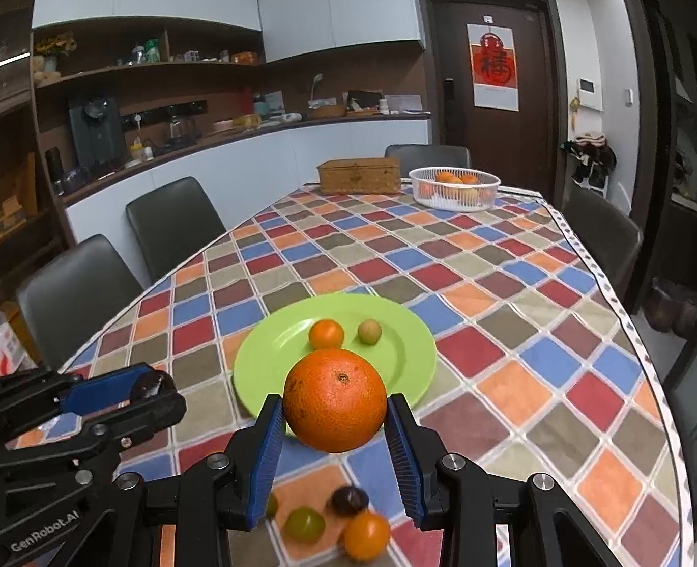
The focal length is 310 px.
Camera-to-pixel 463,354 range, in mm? 331
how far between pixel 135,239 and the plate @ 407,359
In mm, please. 1078
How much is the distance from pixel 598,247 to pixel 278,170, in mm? 1723
